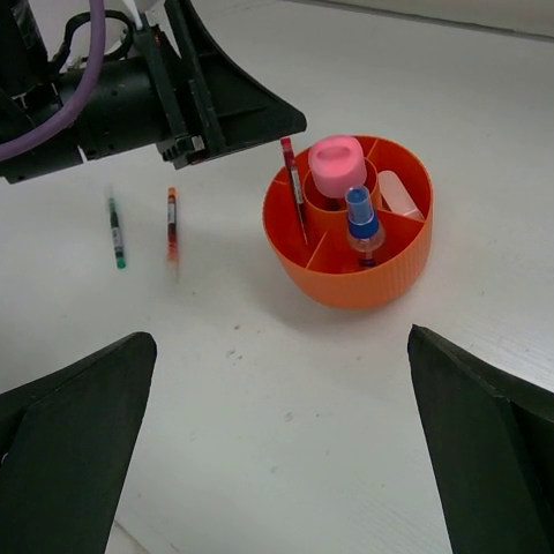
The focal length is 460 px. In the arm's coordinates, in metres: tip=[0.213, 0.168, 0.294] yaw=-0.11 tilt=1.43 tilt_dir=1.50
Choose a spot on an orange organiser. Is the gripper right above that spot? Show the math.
Orange organiser: at (323, 268)
Where the gripper would land: (371, 471)
Gap right in the picture ≈ -0.018 m
Gap up in the picture ≈ 0.149 m
Picture right, in the arm's axes = (cos(yaw), sin(yaw)) = (cos(-0.11), sin(-0.11)) = (0.994, -0.110)
Picture up, in the arm's axes = (-sin(yaw), cos(yaw)) = (0.110, 0.994)
Move = gap right * picture right + gap up * picture up = -0.018 * (0.994, -0.110) + 0.149 * (0.110, 0.994) = (-0.002, 0.150) m
New position = tip + move = (0.213, 0.168) + (-0.002, 0.150) = (0.211, 0.318) m
Length of the move = sqrt((-0.002)^2 + 0.150^2) = 0.150 m
Lined up (within 0.02 m)? 0.150 >= 0.02, so no
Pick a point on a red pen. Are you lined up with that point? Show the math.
Red pen: at (296, 187)
Where the gripper would land: (371, 471)
Gap right in the picture ≈ -0.030 m
Gap up in the picture ≈ 0.199 m
Picture right, in the arm's axes = (cos(yaw), sin(yaw)) = (cos(-0.11), sin(-0.11)) = (0.994, -0.110)
Picture up, in the arm's axes = (-sin(yaw), cos(yaw)) = (0.110, 0.994)
Move = gap right * picture right + gap up * picture up = -0.030 * (0.994, -0.110) + 0.199 * (0.110, 0.994) = (-0.008, 0.201) m
New position = tip + move = (0.213, 0.168) + (-0.008, 0.201) = (0.205, 0.369) m
Length of the move = sqrt((-0.008)^2 + 0.201^2) = 0.201 m
Lined up (within 0.02 m)? 0.201 >= 0.02, so no
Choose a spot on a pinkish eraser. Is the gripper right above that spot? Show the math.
Pinkish eraser: at (336, 156)
Where the gripper would land: (371, 471)
Gap right in the picture ≈ 0.009 m (measured parallel to the ground, though from here the point appears left of the landing spot)
Gap up in the picture ≈ 0.192 m
Picture right, in the arm's axes = (cos(yaw), sin(yaw)) = (cos(-0.11), sin(-0.11)) = (0.994, -0.110)
Picture up, in the arm's axes = (-sin(yaw), cos(yaw)) = (0.110, 0.994)
Move = gap right * picture right + gap up * picture up = 0.009 * (0.994, -0.110) + 0.192 * (0.110, 0.994) = (0.030, 0.190) m
New position = tip + move = (0.213, 0.168) + (0.030, 0.190) = (0.243, 0.358) m
Length of the move = sqrt(0.030^2 + 0.190^2) = 0.192 m
Lined up (within 0.02 m)? 0.192 >= 0.02, so no
